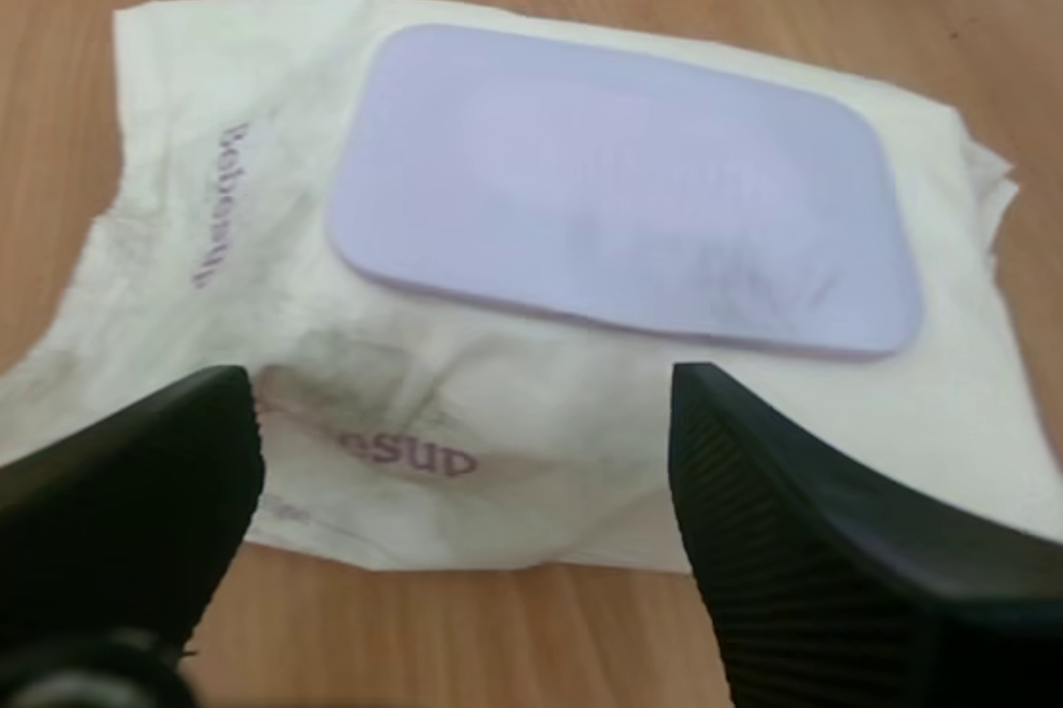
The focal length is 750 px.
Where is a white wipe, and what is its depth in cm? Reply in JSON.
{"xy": [445, 435], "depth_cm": 12.6}
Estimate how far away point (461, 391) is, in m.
0.123
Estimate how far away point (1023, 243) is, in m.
0.273
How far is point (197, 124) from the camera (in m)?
0.158
